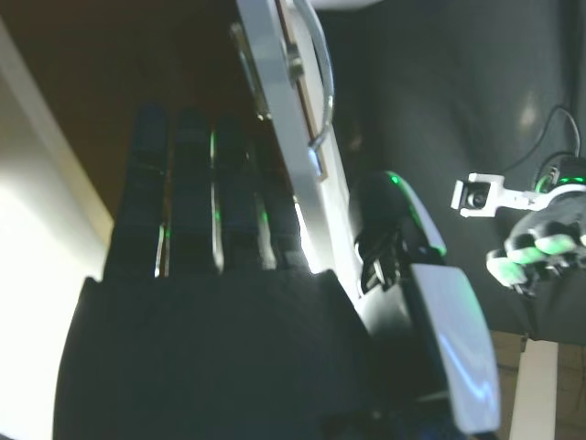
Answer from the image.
What is the distance between the camera and the spot at pixel x=566, y=294 (centimeters)?
79.2

From the camera, how far is the spot at pixel x=455, y=83 (centimeters)?
68.4

Which one is closer up, the spot at pixel x=455, y=105 or the spot at pixel x=396, y=153?
spot at pixel x=455, y=105

